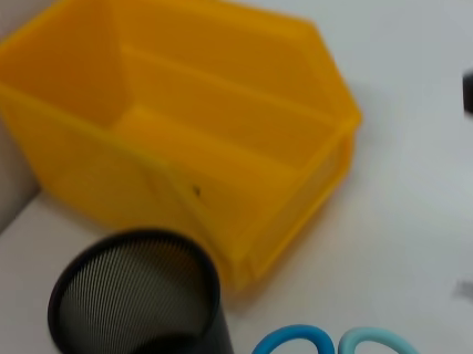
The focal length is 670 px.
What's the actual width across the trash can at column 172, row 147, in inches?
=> I'd estimate 9.5 in.
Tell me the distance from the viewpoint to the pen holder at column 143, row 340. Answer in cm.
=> The pen holder at column 143, row 340 sits about 40.7 cm away.
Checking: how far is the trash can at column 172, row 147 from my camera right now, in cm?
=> Looks like 54.3 cm.
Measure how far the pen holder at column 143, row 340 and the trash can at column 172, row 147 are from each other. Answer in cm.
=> ~18.7 cm
